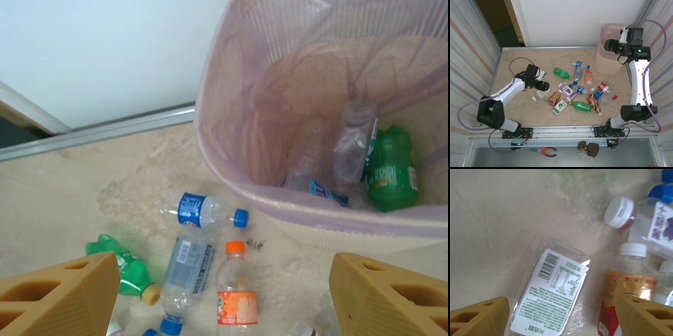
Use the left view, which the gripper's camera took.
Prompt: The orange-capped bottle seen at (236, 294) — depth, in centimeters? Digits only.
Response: 37.8

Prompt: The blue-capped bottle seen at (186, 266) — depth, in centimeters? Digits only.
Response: 42.1

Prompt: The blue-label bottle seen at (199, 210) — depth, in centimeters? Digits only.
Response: 45.0

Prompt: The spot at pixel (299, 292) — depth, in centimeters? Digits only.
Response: 40.8

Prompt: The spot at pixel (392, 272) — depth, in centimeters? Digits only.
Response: 7.5

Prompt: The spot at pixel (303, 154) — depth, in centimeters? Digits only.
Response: 42.8

